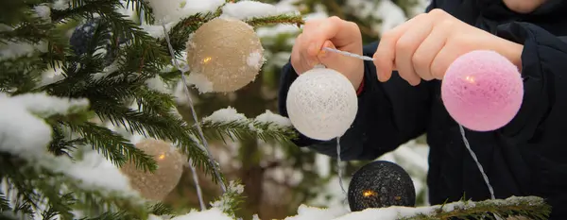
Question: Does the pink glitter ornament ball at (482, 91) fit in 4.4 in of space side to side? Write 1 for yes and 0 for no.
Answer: 1

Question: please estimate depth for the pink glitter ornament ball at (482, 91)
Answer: Roughly 60.7 cm.

